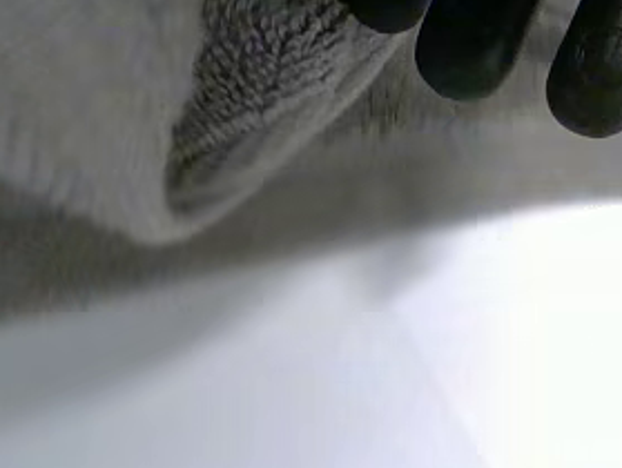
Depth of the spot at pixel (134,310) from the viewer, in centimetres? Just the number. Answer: 13.7
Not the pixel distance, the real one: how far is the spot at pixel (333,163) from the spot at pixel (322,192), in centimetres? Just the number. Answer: 0.6
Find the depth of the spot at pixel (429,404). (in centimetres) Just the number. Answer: 16.7
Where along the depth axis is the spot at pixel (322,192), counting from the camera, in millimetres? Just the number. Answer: 170
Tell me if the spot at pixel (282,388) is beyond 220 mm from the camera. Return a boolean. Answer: False
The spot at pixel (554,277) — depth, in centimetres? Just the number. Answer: 20.3
